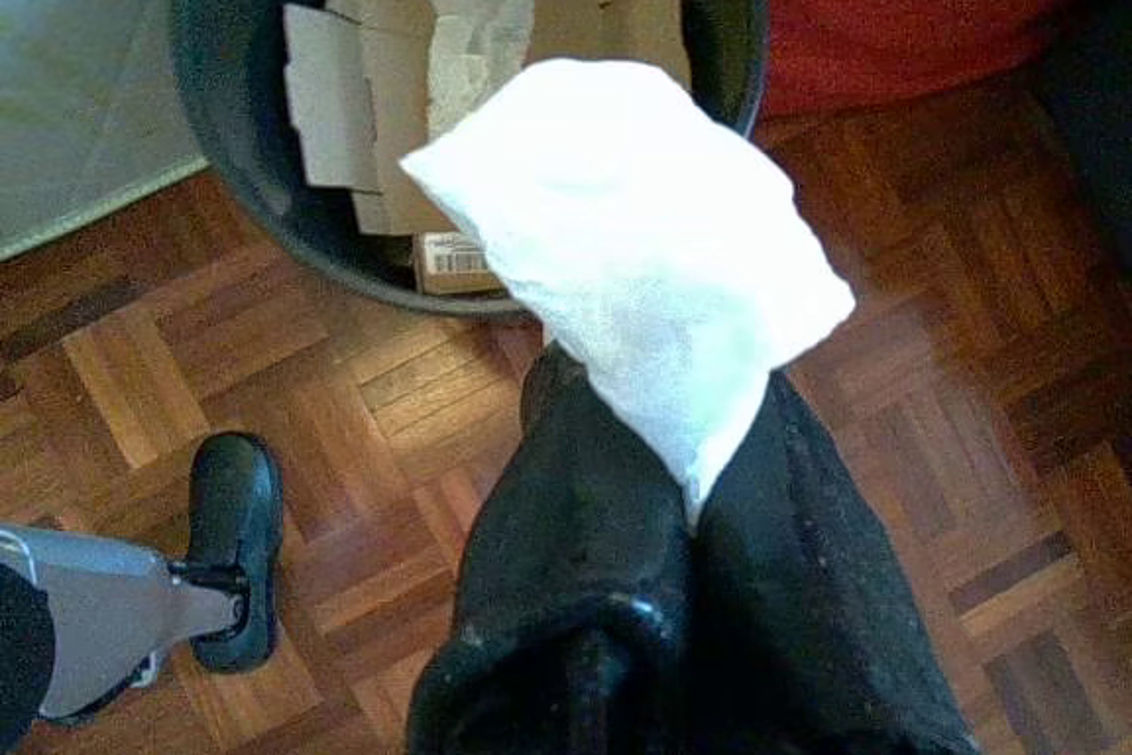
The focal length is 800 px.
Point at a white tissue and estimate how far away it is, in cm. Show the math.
Pixel: (482, 32)
Endpoints: (429, 53), (525, 50)
Apparent size = √((525 - 429)² + (53 - 50)²) = 96 px
Real size ≈ 6.2 cm
Depth = focal length × real size / apparent size = 800 × 6.2 / 96 = 51.7 cm
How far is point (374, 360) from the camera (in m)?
0.667
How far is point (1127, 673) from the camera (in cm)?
70.2
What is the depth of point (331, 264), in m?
0.407
